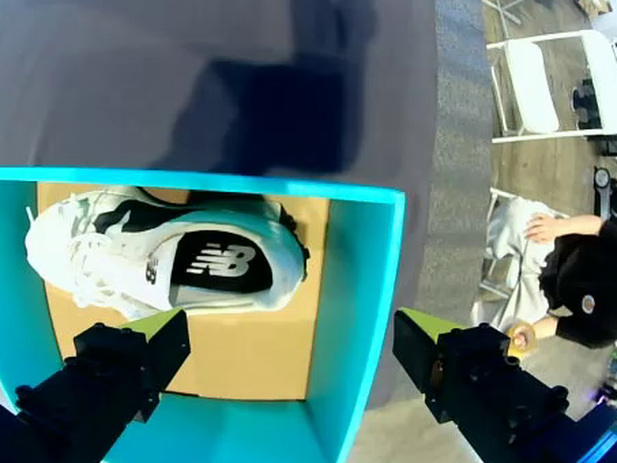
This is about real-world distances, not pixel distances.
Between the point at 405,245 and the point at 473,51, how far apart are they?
1.031ft

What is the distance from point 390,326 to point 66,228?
0.380 meters

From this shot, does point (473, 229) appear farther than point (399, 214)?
Yes

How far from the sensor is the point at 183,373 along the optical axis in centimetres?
30.9

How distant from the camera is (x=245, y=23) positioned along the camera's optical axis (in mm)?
251

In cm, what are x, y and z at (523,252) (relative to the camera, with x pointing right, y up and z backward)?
(74.3, -9.2, -79.1)

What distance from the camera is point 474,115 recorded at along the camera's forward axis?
337mm

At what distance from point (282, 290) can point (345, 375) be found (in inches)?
4.49

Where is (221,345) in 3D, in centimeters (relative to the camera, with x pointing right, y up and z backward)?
(-10.1, -13.7, -31.2)

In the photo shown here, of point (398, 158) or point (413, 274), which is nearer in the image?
point (398, 158)

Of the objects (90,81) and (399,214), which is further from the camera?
(90,81)

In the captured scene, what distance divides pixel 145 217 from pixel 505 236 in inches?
38.40

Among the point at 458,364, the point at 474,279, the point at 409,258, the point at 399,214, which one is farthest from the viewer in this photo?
the point at 474,279

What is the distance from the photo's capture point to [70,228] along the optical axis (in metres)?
0.181

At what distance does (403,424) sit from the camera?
424mm

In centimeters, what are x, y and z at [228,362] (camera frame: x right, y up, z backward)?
(-9.6, -16.3, -31.8)

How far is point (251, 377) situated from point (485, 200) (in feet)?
1.322

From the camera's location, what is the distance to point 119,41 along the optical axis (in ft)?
0.724

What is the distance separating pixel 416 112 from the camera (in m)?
0.314

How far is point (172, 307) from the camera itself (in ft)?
0.618

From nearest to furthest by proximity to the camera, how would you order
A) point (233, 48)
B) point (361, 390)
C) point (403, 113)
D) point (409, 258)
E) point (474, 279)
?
point (361, 390) → point (233, 48) → point (403, 113) → point (409, 258) → point (474, 279)

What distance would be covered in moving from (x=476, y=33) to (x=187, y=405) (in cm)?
67.7

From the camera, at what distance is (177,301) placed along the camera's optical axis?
199 mm
